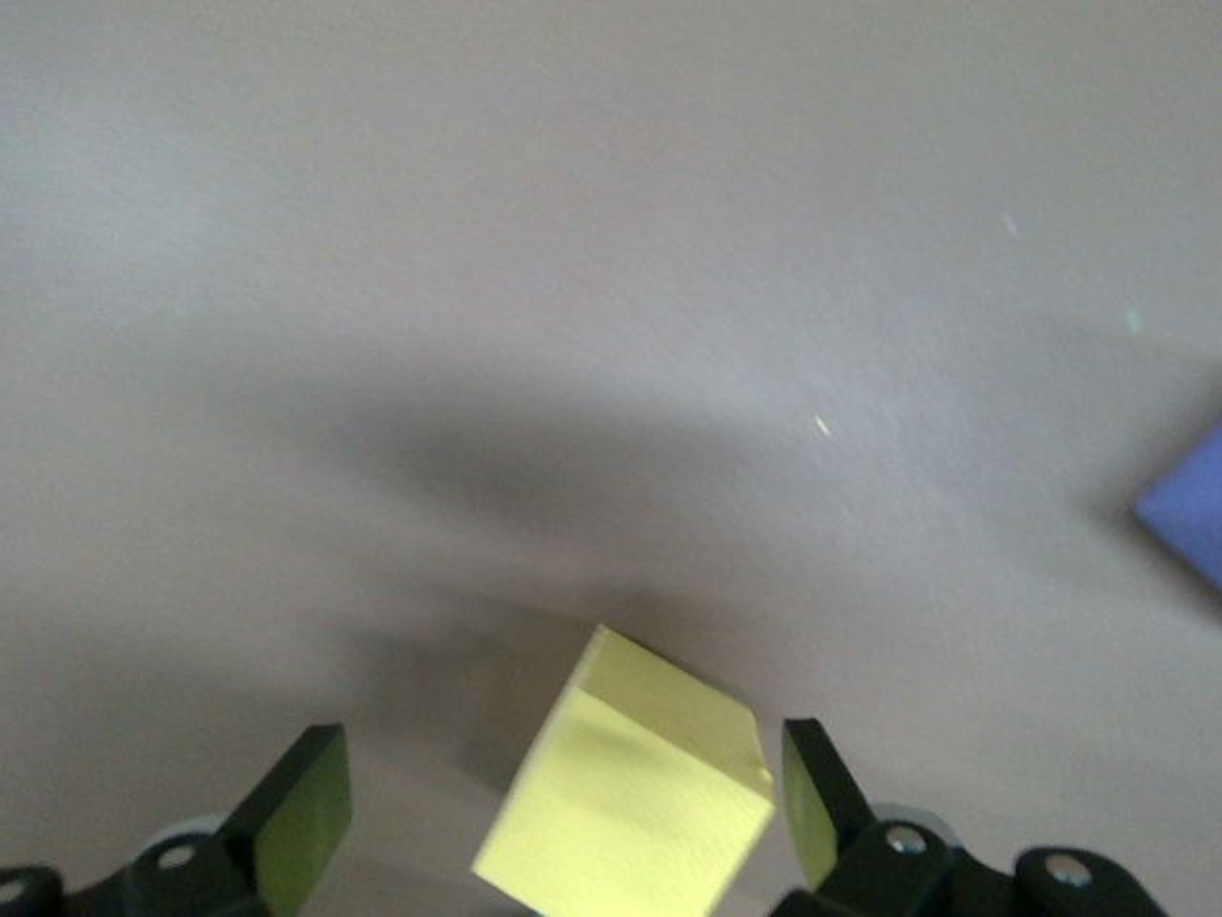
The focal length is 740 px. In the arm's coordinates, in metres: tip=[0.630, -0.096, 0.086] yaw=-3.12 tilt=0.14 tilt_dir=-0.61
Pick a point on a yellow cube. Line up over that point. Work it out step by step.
Yellow cube: pixel (629, 805)
Where the gripper would land: (595, 662)
Offset right in the image ≈ 0.011 m
Offset up in the image ≈ -0.033 m
Image right, in the arm's axes = (cos(yaw), sin(yaw)) = (cos(-3.12), sin(-3.12)) = (-1.000, -0.022)
Image up, in the arm's axes = (-sin(yaw), cos(yaw)) = (0.022, -1.000)
Move = offset right * image right + offset up * image up = 0.011 * (-1.000, -0.022) + (-0.033) * (0.022, -1.000) = (-0.012, 0.033) m
Goal = tip + move = (0.630, -0.096) + (-0.012, 0.033) = (0.618, -0.063) m
Length of the move = sqrt((-0.012)^2 + 0.033^2) = 0.035 m
Lined up already (within 0.02 m)? 0.035 >= 0.02, so no
